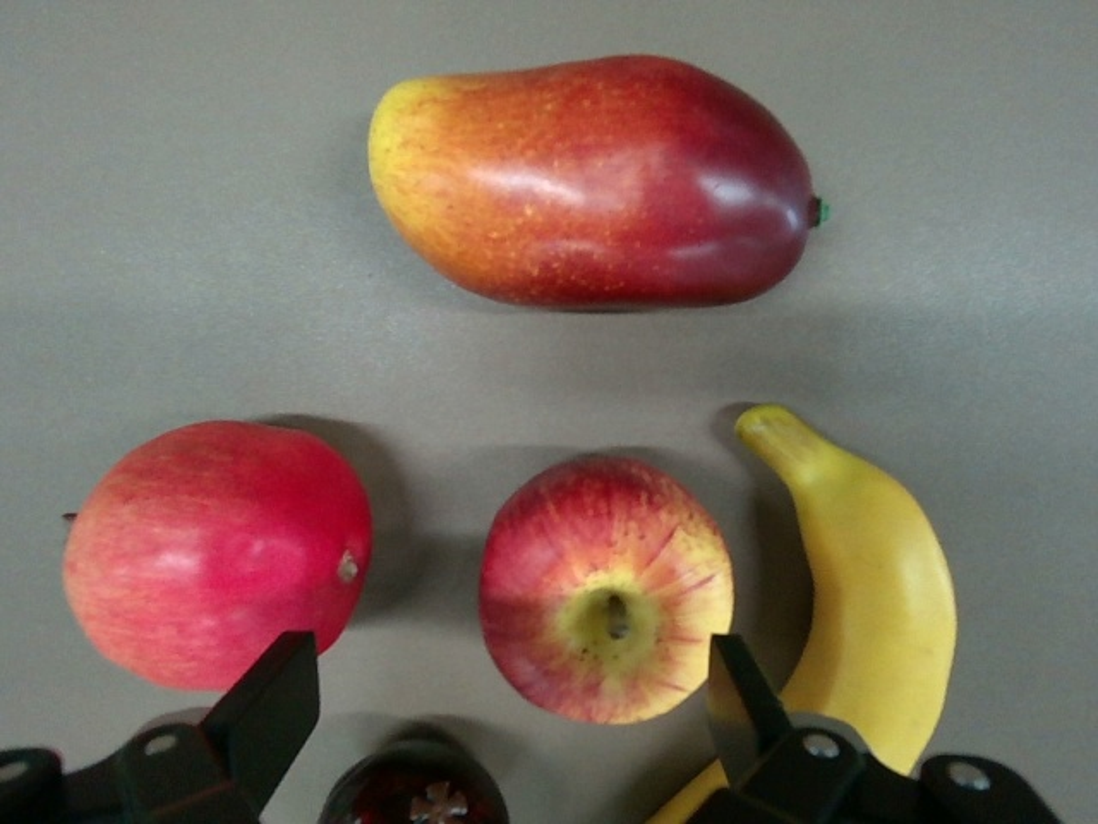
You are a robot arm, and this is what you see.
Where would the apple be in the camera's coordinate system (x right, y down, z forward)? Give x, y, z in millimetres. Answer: (12, 41, 166)
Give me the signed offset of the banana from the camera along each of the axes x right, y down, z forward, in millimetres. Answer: (95, 54, 195)
